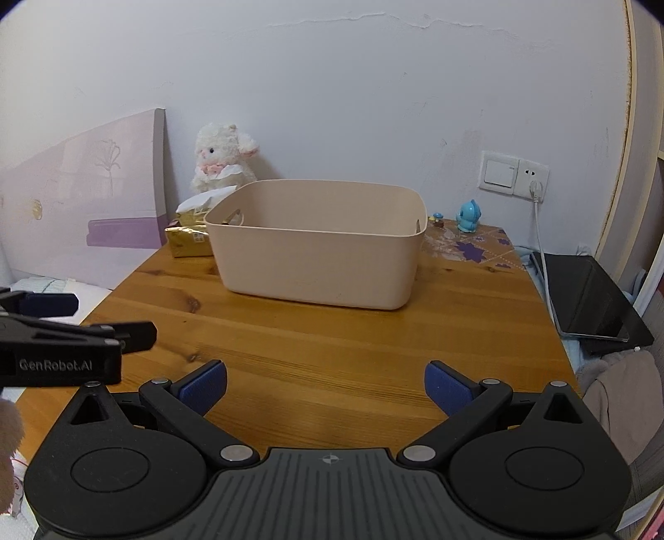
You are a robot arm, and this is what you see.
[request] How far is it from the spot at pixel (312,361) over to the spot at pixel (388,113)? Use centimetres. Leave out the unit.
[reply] 53.0
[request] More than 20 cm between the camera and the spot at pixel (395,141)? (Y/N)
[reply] Y
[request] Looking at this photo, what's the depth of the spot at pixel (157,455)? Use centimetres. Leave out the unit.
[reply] 5.0
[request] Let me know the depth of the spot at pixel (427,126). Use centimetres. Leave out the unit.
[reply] 57.3
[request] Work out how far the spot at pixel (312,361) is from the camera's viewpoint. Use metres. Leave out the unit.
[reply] 0.347
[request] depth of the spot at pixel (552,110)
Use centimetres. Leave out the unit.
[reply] 46.8
